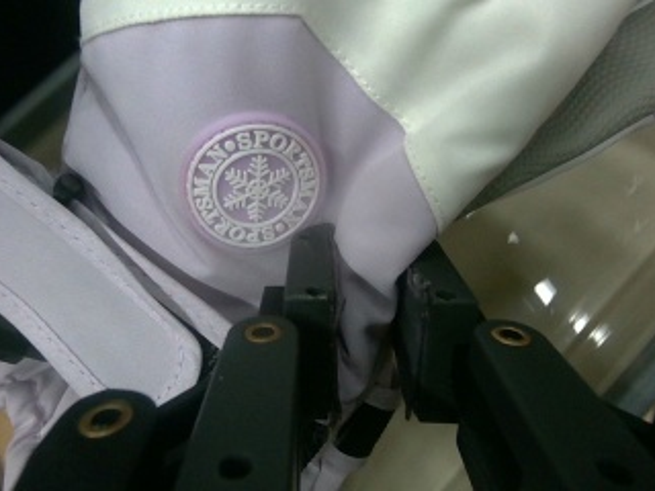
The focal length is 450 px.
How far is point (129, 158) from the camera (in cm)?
8.6
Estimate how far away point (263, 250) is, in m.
0.09
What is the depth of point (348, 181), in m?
0.09
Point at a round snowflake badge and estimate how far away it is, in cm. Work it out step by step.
Position in the image: (252, 187)
Edge pixels: (206, 230), (300, 136)
Apparent size = √((300 − 206)² + (230 − 136)²) = 133 px
Real size ≈ 2.6 cm
Distance = focal length × real size ÷ apparent size = 450 × 2.6 ÷ 133 = 8.8 cm
